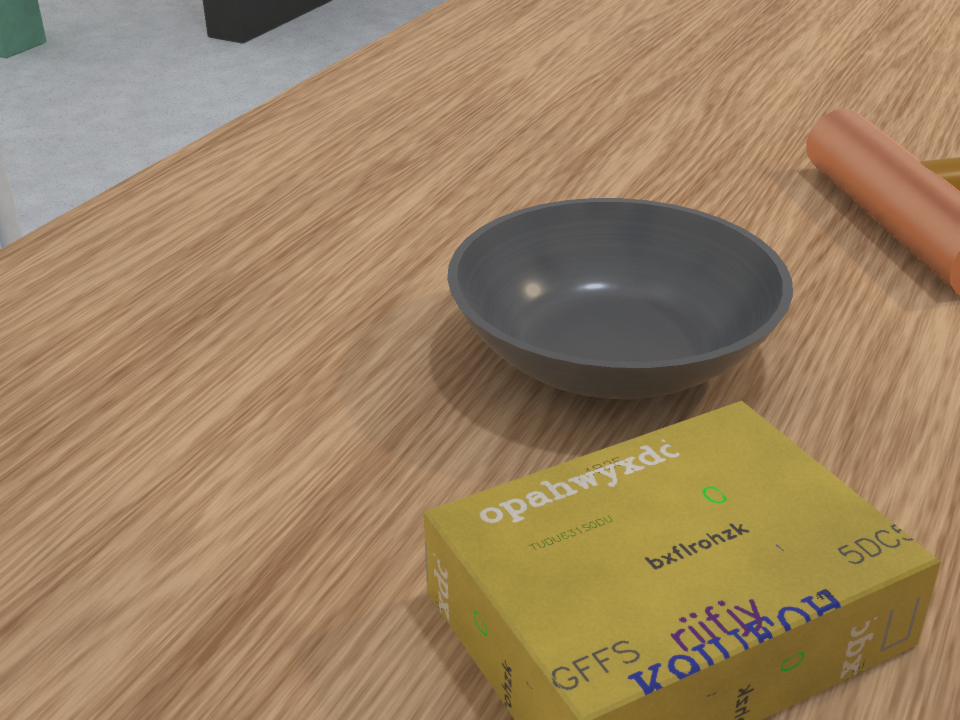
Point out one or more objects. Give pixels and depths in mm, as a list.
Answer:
- box (676, 578): 254 mm

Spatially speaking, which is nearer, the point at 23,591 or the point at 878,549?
the point at 878,549

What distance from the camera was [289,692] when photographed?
26.4cm

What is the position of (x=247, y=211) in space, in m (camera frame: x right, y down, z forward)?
(-0.092, -0.059, 0.467)

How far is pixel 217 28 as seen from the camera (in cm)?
284.0

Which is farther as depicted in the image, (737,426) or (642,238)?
(642,238)

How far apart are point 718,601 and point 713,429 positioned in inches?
2.40

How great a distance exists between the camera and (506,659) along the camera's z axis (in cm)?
25.1

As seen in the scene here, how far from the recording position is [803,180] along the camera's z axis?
486 mm

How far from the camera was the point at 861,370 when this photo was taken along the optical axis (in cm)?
37.0

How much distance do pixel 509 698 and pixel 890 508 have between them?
0.124 meters

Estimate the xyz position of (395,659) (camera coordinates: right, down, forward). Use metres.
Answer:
(-0.020, 0.069, 0.272)

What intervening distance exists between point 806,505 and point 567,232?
15.8 cm

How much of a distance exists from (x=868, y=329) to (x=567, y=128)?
7.67 inches

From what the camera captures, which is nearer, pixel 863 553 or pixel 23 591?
pixel 863 553

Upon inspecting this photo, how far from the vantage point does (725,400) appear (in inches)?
14.04

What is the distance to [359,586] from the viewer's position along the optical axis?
292 millimetres

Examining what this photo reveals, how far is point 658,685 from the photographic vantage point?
23.0 cm
